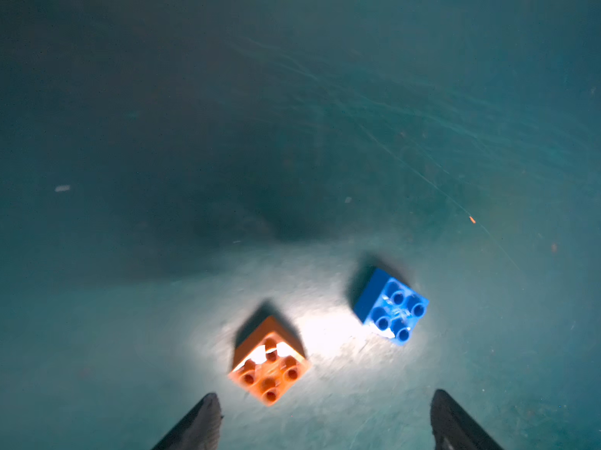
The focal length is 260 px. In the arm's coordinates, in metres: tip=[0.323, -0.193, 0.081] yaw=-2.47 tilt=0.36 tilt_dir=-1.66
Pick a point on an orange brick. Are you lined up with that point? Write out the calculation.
Orange brick: at (269, 365)
Going straight down, the gripper lands at: (299, 307)
Offset right in the picture ≈ -0.020 m
Offset up in the picture ≈ -0.019 m
Picture right, in the arm's axes = (cos(yaw), sin(yaw)) = (cos(-2.47), sin(-2.47)) = (-0.783, -0.622)
Picture up, in the arm's axes = (-sin(yaw), cos(yaw)) = (0.622, -0.783)
Move = offset right * picture right + offset up * picture up = -0.020 * (-0.783, -0.622) + (-0.019) * (0.622, -0.783) = (0.004, 0.027) m
New position = tip + move = (0.323, -0.193) + (0.004, 0.027) = (0.327, -0.166) m
Distance to move = sqrt(0.004^2 + 0.027^2) = 0.027 m
Lined up (within 0.02 m)? 0.027 >= 0.02, so no
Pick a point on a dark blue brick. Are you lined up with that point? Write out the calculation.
Dark blue brick: at (392, 309)
Going straight down, the gripper lands at: (299, 307)
Offset right in the picture ≈ 0.051 m
Offset up in the picture ≈ 0.002 m
Picture right, in the arm's axes = (cos(yaw), sin(yaw)) = (cos(-2.47), sin(-2.47)) = (-0.783, -0.622)
Picture up, in the arm's axes = (-sin(yaw), cos(yaw)) = (0.622, -0.783)
Move = offset right * picture right + offset up * picture up = 0.051 * (-0.783, -0.622) + 0.002 * (0.622, -0.783) = (-0.039, -0.033) m
New position = tip + move = (0.323, -0.193) + (-0.039, -0.033) = (0.284, -0.226) m
Distance to move = sqrt((-0.039)^2 + (-0.033)^2) = 0.051 m
Lined up (within 0.02 m)? 0.051 >= 0.02, so no
